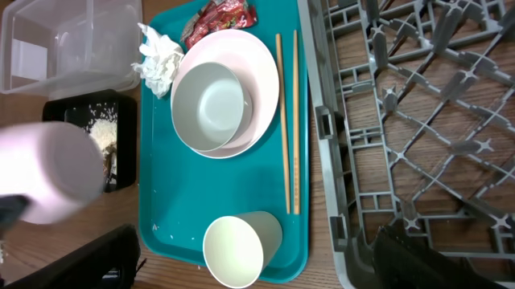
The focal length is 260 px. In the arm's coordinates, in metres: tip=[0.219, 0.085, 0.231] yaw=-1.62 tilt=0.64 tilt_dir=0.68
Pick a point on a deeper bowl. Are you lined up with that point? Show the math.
Deeper bowl: pixel (212, 104)
Where the gripper would land if lowered vertically: (330, 190)
Offset right in the image ~ -0.192 m
Offset up in the image ~ 0.105 m
Image right, in the arm's axes = (cos(yaw), sin(yaw)) = (cos(-1.62), sin(-1.62)) = (-0.049, -0.999)
Image up, in the arm's axes = (-sin(yaw), cos(yaw)) = (0.999, -0.049)
Move = offset right * image right + offset up * image up = -0.192 * (-0.049, -0.999) + 0.105 * (0.999, -0.049) = (0.114, 0.187) m
Target = tip + move = (0.219, 0.085) + (0.114, 0.187) = (0.333, 0.272) m
Length of the move = sqrt(0.114**2 + 0.187**2) = 0.219 m
Lined up (within 0.02 m)? 0.219 >= 0.02, so no
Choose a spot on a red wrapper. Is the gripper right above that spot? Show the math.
Red wrapper: pixel (226, 14)
Where the gripper would land if lowered vertically: (330, 190)
Offset right in the image ~ -0.156 m
Offset up in the image ~ 0.227 m
Image right, in the arm's axes = (cos(yaw), sin(yaw)) = (cos(-1.62), sin(-1.62)) = (-0.049, -0.999)
Image up, in the arm's axes = (-sin(yaw), cos(yaw)) = (0.999, -0.049)
Move = offset right * image right + offset up * image up = -0.156 * (-0.049, -0.999) + 0.227 * (0.999, -0.049) = (0.234, 0.145) m
Target = tip + move = (0.219, 0.085) + (0.234, 0.145) = (0.453, 0.230) m
Length of the move = sqrt(0.234**2 + 0.145**2) = 0.275 m
Lined up (within 0.02 m)? 0.275 >= 0.02, so no
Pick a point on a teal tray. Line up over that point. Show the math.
Teal tray: pixel (197, 189)
Where the gripper would land if lowered vertically: (330, 190)
Offset right in the image ~ -0.225 m
Offset up in the image ~ -0.026 m
Image right, in the arm's axes = (cos(yaw), sin(yaw)) = (cos(-1.62), sin(-1.62)) = (-0.049, -0.999)
Image up, in the arm's axes = (-sin(yaw), cos(yaw)) = (0.999, -0.049)
Move = offset right * image right + offset up * image up = -0.225 * (-0.049, -0.999) + (-0.026) * (0.999, -0.049) = (-0.015, 0.226) m
Target = tip + move = (0.219, 0.085) + (-0.015, 0.226) = (0.204, 0.311) m
Length of the move = sqrt((-0.015)**2 + 0.226**2) = 0.226 m
Lined up before moving (within 0.02 m)? 0.226 >= 0.02, so no
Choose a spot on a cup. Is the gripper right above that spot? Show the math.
Cup: pixel (244, 236)
Where the gripper would land if lowered vertically: (330, 190)
Offset right in the image ~ -0.099 m
Offset up in the image ~ -0.061 m
Image right, in the arm's axes = (cos(yaw), sin(yaw)) = (cos(-1.62), sin(-1.62)) = (-0.049, -0.999)
Image up, in the arm's axes = (-sin(yaw), cos(yaw)) = (0.999, -0.049)
Move = offset right * image right + offset up * image up = -0.099 * (-0.049, -0.999) + (-0.061) * (0.999, -0.049) = (-0.056, 0.102) m
Target = tip + move = (0.219, 0.085) + (-0.056, 0.102) = (0.163, 0.187) m
Length of the move = sqrt((-0.056)**2 + 0.102**2) = 0.116 m
Lined up (within 0.02 m)? 0.116 >= 0.02, so no
